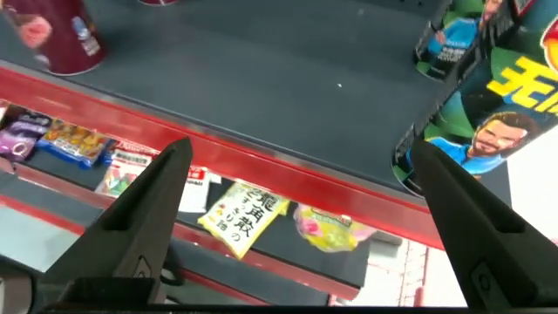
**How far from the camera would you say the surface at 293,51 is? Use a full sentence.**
The distance from the camera to the surface at 293,51 is 13.5 in.

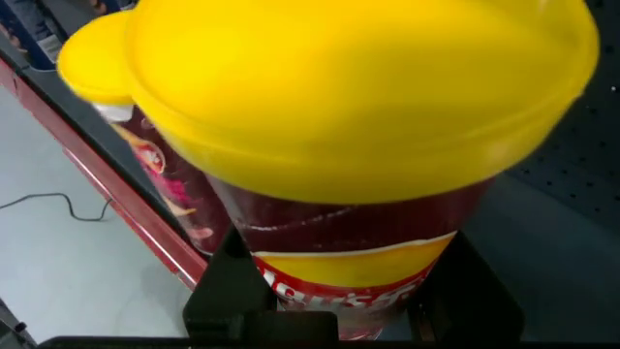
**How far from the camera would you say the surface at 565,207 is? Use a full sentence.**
The distance from the camera to the surface at 565,207 is 14.1 in.

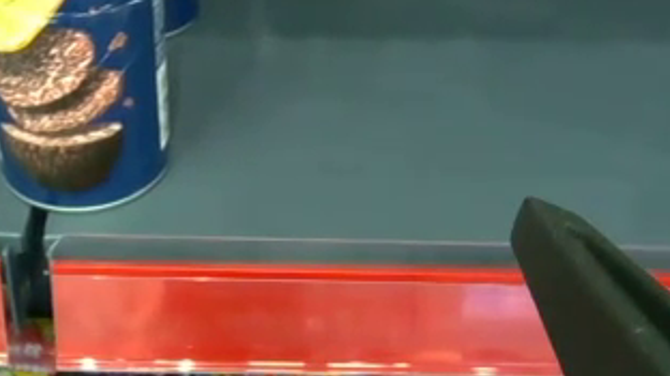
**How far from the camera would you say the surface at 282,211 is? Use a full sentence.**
The distance from the camera to the surface at 282,211 is 10.2 in.

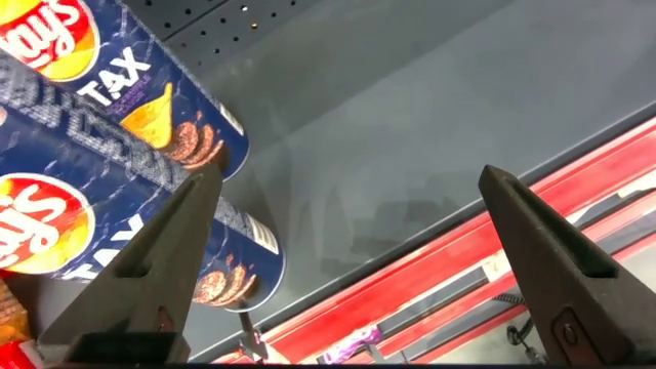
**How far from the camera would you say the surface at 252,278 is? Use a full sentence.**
The distance from the camera to the surface at 252,278 is 8.7 in.

